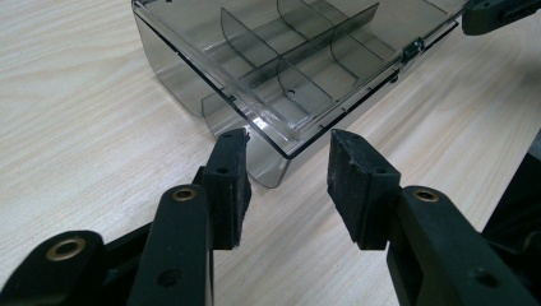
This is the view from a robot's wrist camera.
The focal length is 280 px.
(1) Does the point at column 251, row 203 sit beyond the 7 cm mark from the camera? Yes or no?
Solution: Yes.
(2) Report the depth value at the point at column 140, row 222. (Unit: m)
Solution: 0.139 m.
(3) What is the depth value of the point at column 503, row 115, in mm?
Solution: 226 mm.
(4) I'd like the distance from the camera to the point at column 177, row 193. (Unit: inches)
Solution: 3.0 in.
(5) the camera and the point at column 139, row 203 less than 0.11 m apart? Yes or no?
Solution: No.
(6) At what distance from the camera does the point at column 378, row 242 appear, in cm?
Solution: 8.2 cm.
